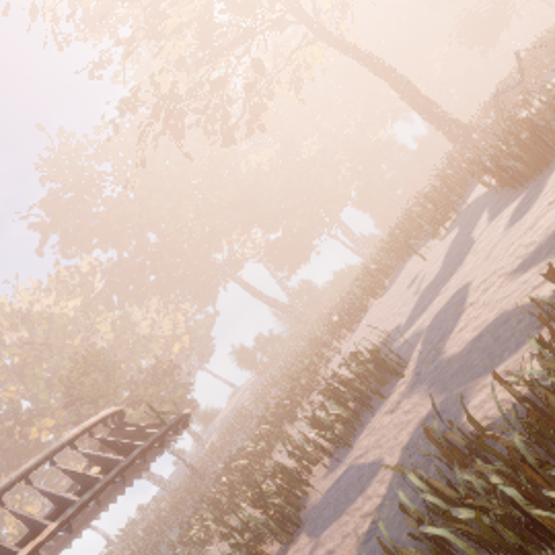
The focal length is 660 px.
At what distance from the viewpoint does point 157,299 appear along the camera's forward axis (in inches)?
2419

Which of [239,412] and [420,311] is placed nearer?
[420,311]

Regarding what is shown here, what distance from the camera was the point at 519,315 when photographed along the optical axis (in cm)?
1234

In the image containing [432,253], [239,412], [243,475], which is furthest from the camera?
[239,412]

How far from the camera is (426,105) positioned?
31178mm

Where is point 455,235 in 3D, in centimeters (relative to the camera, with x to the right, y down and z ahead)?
(583, -117, 2212)

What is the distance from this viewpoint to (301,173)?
63420 millimetres

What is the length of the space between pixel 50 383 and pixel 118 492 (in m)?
22.7

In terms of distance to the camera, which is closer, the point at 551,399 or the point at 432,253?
the point at 551,399

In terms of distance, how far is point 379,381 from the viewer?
17790mm

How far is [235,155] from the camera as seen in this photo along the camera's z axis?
69725 millimetres

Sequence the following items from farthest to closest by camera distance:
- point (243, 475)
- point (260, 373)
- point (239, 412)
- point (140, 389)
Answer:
point (260, 373)
point (239, 412)
point (140, 389)
point (243, 475)

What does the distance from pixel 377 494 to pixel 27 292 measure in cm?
5037

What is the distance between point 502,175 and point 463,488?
39.1 ft

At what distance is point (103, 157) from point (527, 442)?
62.1m

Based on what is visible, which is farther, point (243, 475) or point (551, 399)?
point (243, 475)

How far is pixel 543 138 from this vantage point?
1666cm

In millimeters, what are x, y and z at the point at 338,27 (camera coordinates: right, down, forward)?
(2894, -11365, 33925)

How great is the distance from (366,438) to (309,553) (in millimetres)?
3203

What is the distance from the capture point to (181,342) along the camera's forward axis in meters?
67.2

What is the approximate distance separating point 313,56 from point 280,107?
41.3 meters

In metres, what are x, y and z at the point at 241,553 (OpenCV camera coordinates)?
(-0.88, 6.83, 15.18)

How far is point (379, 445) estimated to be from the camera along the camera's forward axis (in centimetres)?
1340
